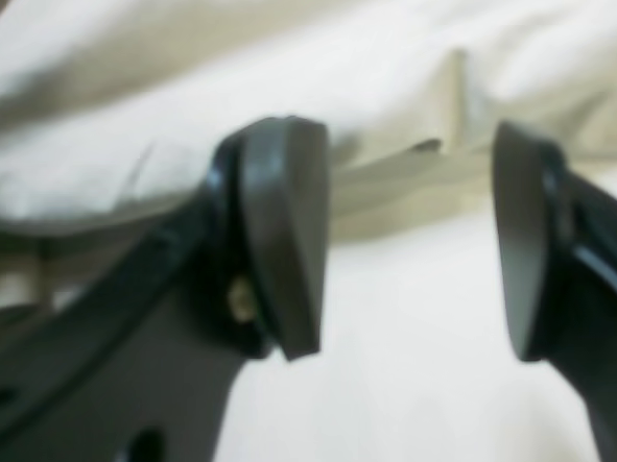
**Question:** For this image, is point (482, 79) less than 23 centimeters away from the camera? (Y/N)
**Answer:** Y

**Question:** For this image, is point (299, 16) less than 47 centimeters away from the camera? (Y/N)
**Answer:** Y

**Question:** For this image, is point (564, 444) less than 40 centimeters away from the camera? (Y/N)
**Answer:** Y

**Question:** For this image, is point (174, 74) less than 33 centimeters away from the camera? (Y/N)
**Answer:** Y

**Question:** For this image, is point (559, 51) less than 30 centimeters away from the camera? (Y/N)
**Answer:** Y

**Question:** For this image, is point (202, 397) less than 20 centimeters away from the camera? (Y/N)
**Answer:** Y

